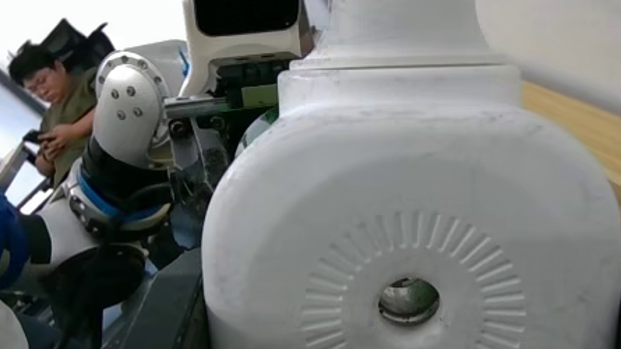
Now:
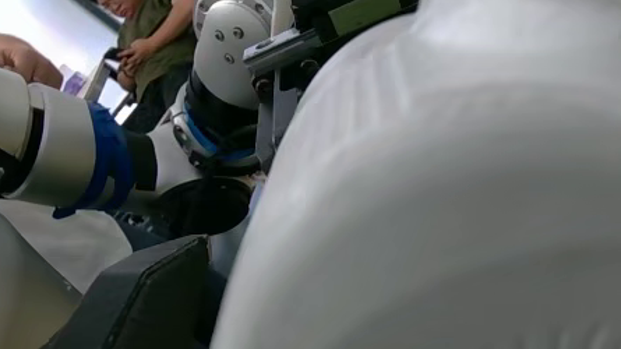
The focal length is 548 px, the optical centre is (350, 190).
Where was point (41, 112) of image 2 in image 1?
out of view
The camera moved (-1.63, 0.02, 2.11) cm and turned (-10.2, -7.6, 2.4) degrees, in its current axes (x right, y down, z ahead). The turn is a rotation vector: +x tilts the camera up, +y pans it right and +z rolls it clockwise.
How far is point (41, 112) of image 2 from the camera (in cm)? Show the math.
Match in image 1: out of view, so can't triangulate
Estimated depth ≈ 27.5 cm
